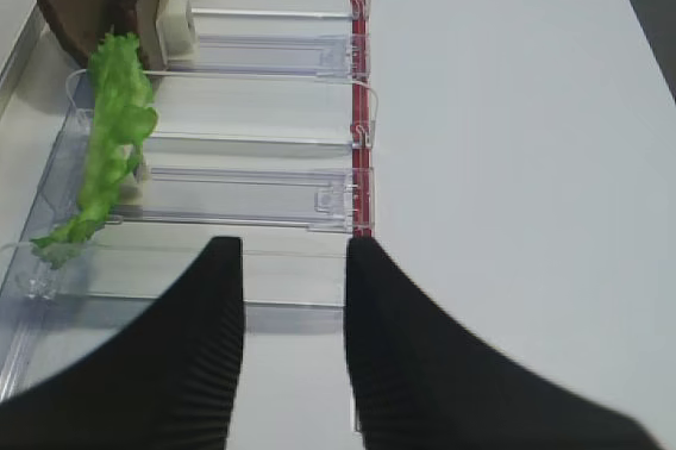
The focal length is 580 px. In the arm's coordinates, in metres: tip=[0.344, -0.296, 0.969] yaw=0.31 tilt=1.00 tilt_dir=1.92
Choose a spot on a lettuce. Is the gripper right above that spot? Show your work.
Lettuce: at (124, 122)
Spot straight below the gripper: (314, 426)
Offset right in the picture ≈ -0.078 m
Offset up in the picture ≈ 0.103 m
Picture right, in the arm's axes = (cos(yaw), sin(yaw)) = (cos(0.31), sin(0.31)) = (0.952, 0.305)
Picture up, in the arm's axes = (-sin(yaw), cos(yaw)) = (-0.305, 0.952)
Move = offset right · picture right + offset up · picture up = -0.078 · (0.952, 0.305) + 0.103 · (-0.305, 0.952) = (-0.106, 0.074) m
Target = tip + move = (0.344, -0.296) + (-0.106, 0.074) = (0.238, -0.222) m
Length of the move = √((-0.106)² + 0.074²) = 0.129 m
Lined up (within 0.02 m)? 0.129 ≥ 0.02, so no
